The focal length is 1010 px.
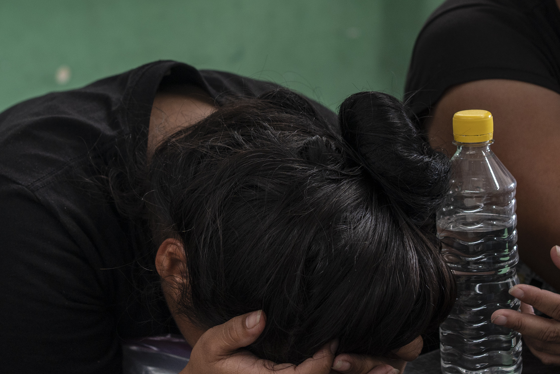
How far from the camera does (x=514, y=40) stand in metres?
1.31

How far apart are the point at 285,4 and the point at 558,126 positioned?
1.72m

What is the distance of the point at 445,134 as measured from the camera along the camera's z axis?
4.37 ft

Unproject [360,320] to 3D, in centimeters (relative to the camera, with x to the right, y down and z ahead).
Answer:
(7, 12, 90)

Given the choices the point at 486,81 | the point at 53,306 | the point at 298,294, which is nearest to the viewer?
the point at 298,294

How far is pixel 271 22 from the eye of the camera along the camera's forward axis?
9.39 ft

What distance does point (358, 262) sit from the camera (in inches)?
34.6

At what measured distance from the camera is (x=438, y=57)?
4.39 feet

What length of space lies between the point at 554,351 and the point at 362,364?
0.23 meters

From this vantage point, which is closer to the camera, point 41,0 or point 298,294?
point 298,294

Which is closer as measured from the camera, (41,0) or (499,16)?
(499,16)

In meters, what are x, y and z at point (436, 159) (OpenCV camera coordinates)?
(0.15, -0.03, 0.96)

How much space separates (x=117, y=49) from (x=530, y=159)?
1580 millimetres

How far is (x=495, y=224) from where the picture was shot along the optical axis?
1098 mm

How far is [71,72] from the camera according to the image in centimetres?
256

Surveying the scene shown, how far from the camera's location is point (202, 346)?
96 cm

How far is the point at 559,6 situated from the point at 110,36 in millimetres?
1463

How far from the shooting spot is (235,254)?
0.91 metres

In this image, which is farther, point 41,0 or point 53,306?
point 41,0

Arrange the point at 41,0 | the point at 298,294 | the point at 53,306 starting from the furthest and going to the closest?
1. the point at 41,0
2. the point at 53,306
3. the point at 298,294

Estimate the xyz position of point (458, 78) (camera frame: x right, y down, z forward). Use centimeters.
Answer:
(23, -14, 131)

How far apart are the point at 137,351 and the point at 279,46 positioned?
1.78 metres

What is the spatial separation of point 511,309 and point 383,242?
0.24m
